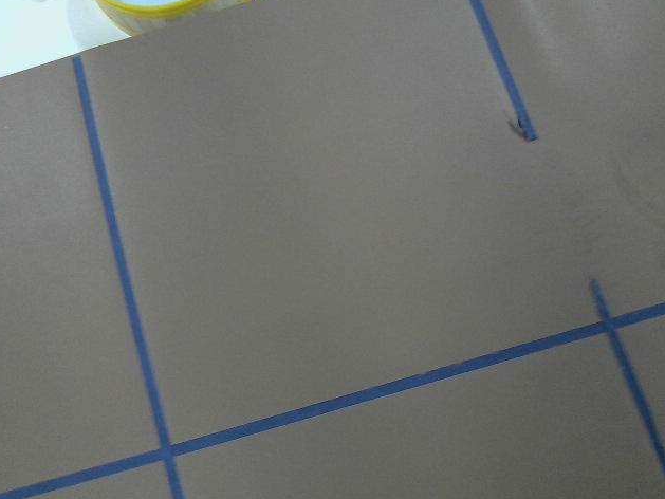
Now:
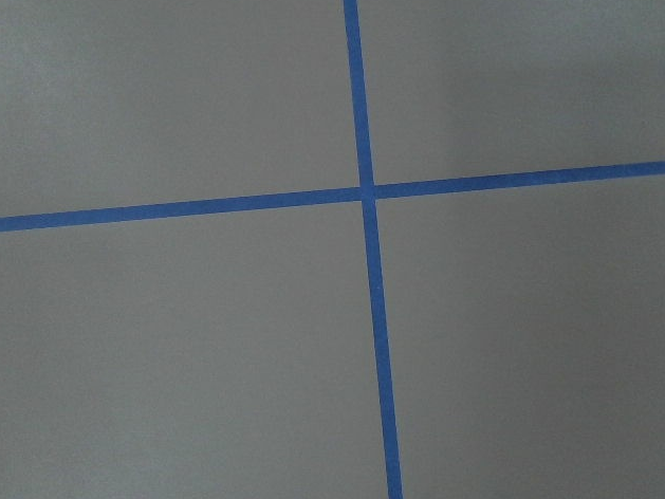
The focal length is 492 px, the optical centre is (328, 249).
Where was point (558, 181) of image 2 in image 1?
[413, 384]
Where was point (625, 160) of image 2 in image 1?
[468, 357]
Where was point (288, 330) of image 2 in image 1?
out of view
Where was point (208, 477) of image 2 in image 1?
out of view
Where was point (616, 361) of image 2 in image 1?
out of view
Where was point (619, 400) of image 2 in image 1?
out of view
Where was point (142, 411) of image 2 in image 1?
out of view
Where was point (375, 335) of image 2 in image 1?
out of view
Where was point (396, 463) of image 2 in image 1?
out of view
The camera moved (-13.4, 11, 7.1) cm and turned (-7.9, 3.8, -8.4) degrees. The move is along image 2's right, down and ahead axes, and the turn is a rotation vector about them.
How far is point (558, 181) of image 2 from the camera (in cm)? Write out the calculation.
In image 1: (413, 384)
Lens distortion: small
With the camera's turn undone = (413, 384) rotated by (7.9, -3.8, 8.4) degrees = (363, 321)
Shift in x = 363 - 558 = -195 px
Pixels from centre = 363 - 328 = 35 px
Depth = (focal length * move right - pixels from centre * move ahead) / shift = (492 * (-13.4) - 35 * 7.1) / (-195) = (-6592.8 - 248.5) / (-195) = -6841.3 / (-195) = 35.1 cm
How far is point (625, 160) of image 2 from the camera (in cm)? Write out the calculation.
In image 1: (468, 357)
Lens distortion: small
With the camera's turn undone = (468, 357) rotated by (7.9, -3.8, 8.4) degrees = (419, 303)
Shift in x = 419 - 625 = -206 px
Pixels from centre = 419 - 328 = 91 px
Depth = (focal length * move right - pixels from centre * move ahead) / shift = (492 * (-13.4) - 91 * 7.1) / (-206) = (-6592.8 - 646.1) / (-206) = -7238.9 / (-206) = 35.1 cm
